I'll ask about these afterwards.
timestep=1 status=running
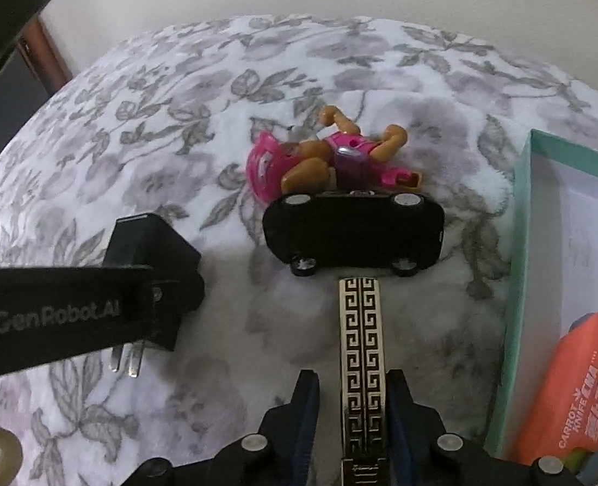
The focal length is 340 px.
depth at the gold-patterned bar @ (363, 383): 9.9 cm
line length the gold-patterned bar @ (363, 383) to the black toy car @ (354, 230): 5.7 cm
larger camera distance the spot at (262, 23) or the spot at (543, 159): The spot at (262, 23)
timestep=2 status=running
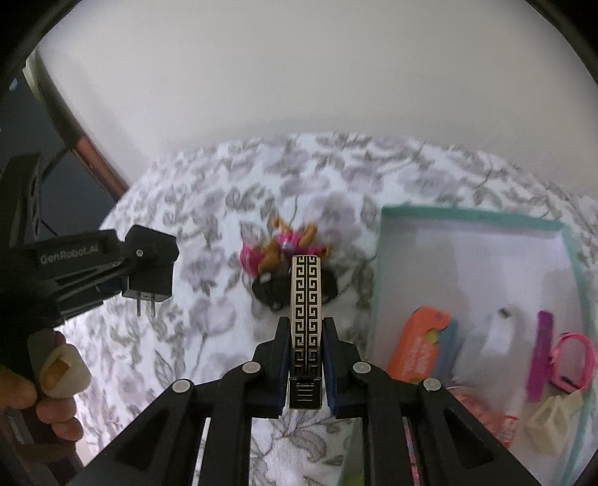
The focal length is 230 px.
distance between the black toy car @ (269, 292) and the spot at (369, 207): 13.6 cm
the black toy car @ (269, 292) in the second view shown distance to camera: 19.1 cm
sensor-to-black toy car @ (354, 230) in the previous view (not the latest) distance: 12.8 cm
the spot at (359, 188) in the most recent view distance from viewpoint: 25.7 cm
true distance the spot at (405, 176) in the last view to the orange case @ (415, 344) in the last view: 20.2 cm
